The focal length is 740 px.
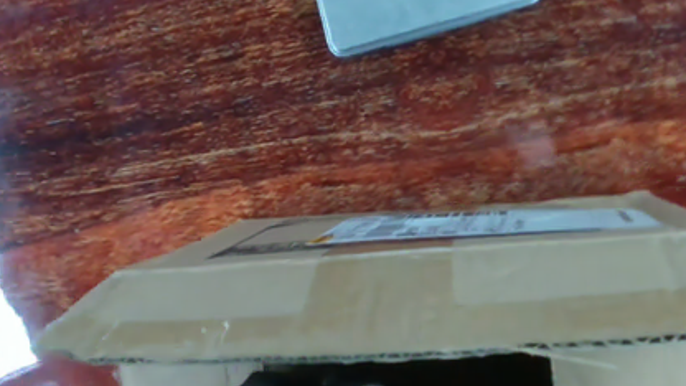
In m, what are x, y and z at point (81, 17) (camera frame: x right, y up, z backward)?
(-0.146, 0.098, -0.412)

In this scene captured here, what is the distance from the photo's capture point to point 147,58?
40.8cm

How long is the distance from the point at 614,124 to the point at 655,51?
0.038 metres

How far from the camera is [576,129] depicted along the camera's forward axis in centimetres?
37.3

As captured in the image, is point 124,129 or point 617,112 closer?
point 617,112

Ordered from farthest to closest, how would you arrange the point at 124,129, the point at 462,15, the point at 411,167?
1. the point at 124,129
2. the point at 411,167
3. the point at 462,15

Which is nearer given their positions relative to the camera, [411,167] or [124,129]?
[411,167]

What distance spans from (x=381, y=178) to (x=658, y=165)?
0.135m

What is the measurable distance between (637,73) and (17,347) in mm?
378

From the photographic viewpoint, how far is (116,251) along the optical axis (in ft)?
1.395

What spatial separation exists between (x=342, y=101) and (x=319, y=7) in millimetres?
50

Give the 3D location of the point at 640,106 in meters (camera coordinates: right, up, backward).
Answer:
(0.144, 0.042, -0.367)

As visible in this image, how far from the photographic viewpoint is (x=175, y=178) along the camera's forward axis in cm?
41.4

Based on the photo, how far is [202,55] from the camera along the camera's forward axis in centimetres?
40.2

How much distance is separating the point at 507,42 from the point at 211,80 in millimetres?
156

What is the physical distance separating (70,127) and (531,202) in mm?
258

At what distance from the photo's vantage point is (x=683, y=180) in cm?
36.7

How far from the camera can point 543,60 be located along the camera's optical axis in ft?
1.221

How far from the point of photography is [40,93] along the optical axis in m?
0.422

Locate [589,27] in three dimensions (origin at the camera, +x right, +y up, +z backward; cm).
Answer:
(11.9, 8.0, -36.7)

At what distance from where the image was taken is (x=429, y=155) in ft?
1.271

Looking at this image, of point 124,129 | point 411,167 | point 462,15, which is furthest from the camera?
point 124,129
